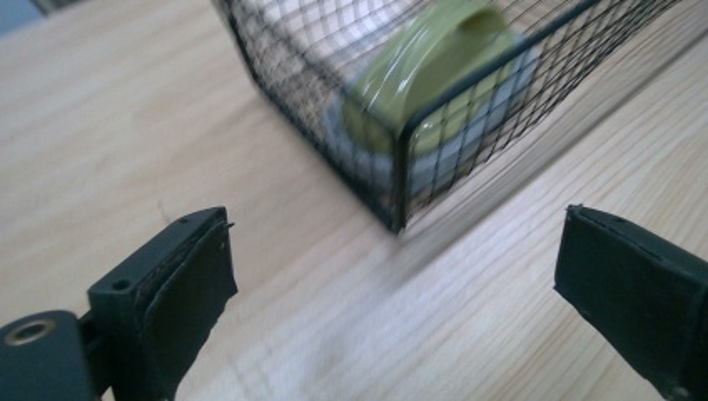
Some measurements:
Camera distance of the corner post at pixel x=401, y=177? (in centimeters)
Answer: ~13.3 centimeters
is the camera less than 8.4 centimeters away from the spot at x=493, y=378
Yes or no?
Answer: no
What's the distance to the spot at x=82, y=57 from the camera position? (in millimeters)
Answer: ~290 millimeters
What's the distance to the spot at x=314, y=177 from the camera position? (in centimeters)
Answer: ~20.8 centimeters
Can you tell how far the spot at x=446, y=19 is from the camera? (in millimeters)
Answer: ~180 millimeters
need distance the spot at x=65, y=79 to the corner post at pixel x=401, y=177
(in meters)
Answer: ~0.295 meters
